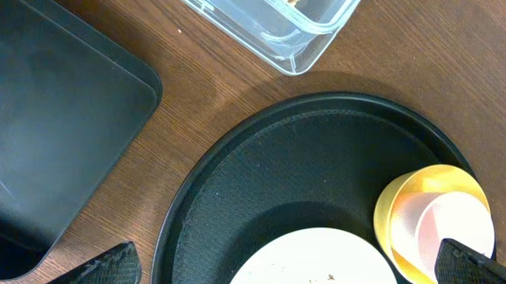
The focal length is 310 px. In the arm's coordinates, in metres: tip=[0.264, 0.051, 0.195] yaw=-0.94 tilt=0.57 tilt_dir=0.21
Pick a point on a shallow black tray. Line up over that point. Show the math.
Shallow black tray: pixel (75, 91)
Where the gripper would land: (234, 195)
Offset right in the image ≈ -0.137 m
Offset up in the image ≈ 0.090 m
Image right, in the arm's axes = (cos(yaw), sin(yaw)) = (cos(-0.94), sin(-0.94)) = (0.590, -0.808)
Image up, in the arm's axes = (-sin(yaw), cos(yaw)) = (0.808, 0.590)
Move = offset right * image right + offset up * image up = -0.137 * (0.590, -0.808) + 0.090 * (0.808, 0.590) = (-0.008, 0.164) m
New position = tip + move = (0.264, 0.051) + (-0.008, 0.164) = (0.256, 0.215) m
Length of the move = sqrt((-0.008)^2 + 0.164^2) = 0.164 m
Lined up before moving (within 0.02 m)? 0.164 >= 0.02, so no
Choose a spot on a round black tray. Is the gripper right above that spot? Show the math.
Round black tray: pixel (296, 171)
Where the gripper would land: (234, 195)
Offset right in the image ≈ 0.062 m
Offset up in the image ≈ 0.023 m
Image right, in the arm's axes = (cos(yaw), sin(yaw)) = (cos(-0.94), sin(-0.94)) = (0.590, -0.808)
Image up, in the arm's axes = (-sin(yaw), cos(yaw)) = (0.808, 0.590)
Move = offset right * image right + offset up * image up = 0.062 * (0.590, -0.808) + 0.023 * (0.808, 0.590) = (0.055, -0.037) m
New position = tip + move = (0.264, 0.051) + (0.055, -0.037) = (0.319, 0.014) m
Length of the move = sqrt(0.055^2 + (-0.037)^2) = 0.066 m
Lined up (within 0.02 m)? 0.066 >= 0.02, so no
